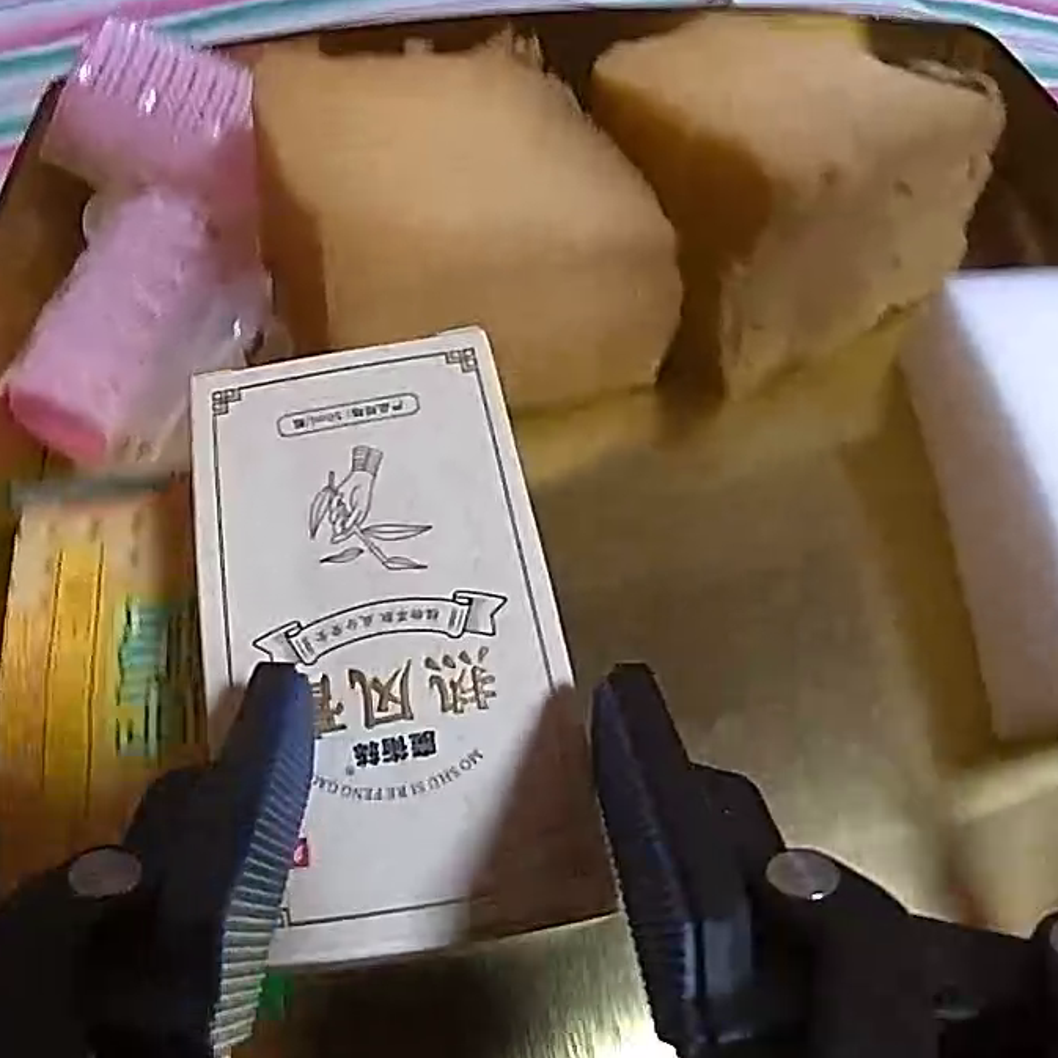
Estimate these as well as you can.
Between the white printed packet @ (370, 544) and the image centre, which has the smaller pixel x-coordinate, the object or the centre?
the object
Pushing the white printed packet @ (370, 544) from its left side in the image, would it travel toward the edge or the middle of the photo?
the middle
